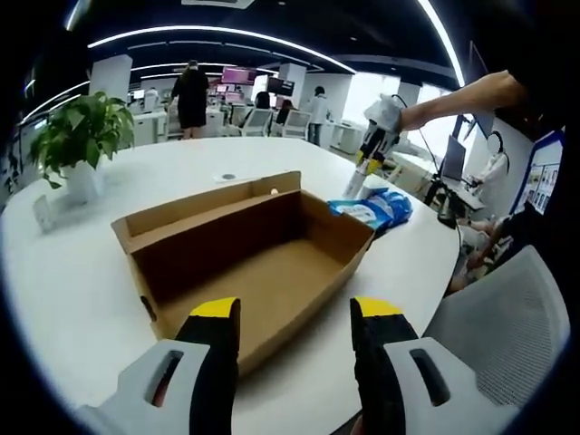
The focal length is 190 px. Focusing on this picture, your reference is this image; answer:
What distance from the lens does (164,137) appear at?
2.351 metres

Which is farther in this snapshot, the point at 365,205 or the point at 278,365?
the point at 365,205

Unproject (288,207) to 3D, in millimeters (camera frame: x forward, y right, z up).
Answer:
(332, -15, 14)

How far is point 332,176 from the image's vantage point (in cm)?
71.3

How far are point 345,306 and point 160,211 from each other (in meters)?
0.355

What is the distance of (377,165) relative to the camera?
42.8 centimetres

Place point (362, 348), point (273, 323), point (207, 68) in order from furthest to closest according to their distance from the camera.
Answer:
point (207, 68) > point (273, 323) > point (362, 348)

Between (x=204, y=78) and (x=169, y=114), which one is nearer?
(x=204, y=78)

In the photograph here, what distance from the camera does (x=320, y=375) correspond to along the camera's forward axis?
16.1 centimetres

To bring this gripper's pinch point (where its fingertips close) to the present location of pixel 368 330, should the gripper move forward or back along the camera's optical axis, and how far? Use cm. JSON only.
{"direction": "back", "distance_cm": 5.0}

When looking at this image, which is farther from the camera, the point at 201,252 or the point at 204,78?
the point at 204,78

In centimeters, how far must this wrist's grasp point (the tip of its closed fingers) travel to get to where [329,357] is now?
14.0

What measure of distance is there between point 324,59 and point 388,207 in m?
5.866

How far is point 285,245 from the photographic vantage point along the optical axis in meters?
0.338

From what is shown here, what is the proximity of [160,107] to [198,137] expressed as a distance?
2.843m

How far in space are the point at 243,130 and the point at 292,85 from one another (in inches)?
77.77

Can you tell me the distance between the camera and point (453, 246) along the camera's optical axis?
1.476 ft

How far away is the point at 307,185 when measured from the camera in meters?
0.592

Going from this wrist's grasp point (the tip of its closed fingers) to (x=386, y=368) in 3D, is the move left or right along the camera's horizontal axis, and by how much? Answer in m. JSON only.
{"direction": "right", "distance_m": 0.035}

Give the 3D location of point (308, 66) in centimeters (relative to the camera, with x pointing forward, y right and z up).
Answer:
(509.9, 39.2, 511.7)

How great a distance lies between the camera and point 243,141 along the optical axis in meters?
0.948

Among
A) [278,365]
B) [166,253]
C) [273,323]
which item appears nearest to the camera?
[278,365]

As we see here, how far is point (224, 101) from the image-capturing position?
2791 millimetres

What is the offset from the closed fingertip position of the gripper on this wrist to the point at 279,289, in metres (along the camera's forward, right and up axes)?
(0.133, -0.022, -0.054)

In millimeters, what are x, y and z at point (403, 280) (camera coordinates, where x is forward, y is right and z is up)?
(312, 205, -124)

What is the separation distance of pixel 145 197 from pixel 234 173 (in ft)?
0.933

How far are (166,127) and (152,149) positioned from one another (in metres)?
2.314
